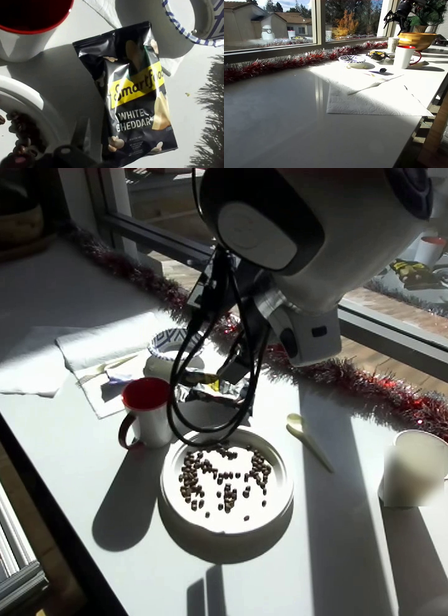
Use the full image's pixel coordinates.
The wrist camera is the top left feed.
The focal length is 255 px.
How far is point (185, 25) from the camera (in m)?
0.40
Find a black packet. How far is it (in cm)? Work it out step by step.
Location: (130, 95)
Edge pixels: (111, 31), (144, 156)
Apparent span = sqrt((144 - 111)^2 + (156 - 31)^2) = 129 px
Actual span: about 15.3 cm
Distance = focal length * actual span / apparent span = 255 * 15.3 / 129 = 30.2 cm
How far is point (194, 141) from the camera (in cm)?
38.1
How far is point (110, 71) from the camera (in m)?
0.28
